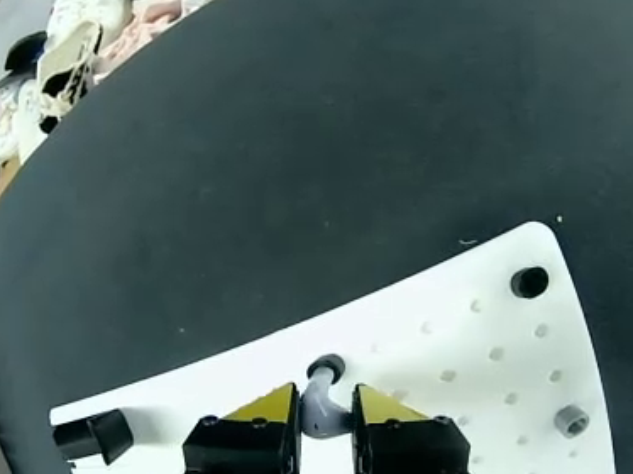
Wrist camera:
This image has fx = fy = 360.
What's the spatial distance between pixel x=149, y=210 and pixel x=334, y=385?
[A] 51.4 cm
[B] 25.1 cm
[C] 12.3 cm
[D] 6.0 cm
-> [C] 12.3 cm
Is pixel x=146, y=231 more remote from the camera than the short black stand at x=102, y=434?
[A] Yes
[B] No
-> [A] Yes
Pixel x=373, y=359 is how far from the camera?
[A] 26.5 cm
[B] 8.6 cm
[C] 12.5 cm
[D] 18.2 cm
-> [C] 12.5 cm
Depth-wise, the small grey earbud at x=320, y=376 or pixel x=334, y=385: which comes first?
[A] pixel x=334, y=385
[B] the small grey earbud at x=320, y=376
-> [B] the small grey earbud at x=320, y=376
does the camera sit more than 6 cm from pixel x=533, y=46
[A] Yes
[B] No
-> [A] Yes
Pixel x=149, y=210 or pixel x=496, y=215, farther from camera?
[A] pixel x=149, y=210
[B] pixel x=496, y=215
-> [A] pixel x=149, y=210
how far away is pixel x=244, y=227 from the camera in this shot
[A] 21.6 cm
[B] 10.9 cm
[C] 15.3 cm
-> [C] 15.3 cm
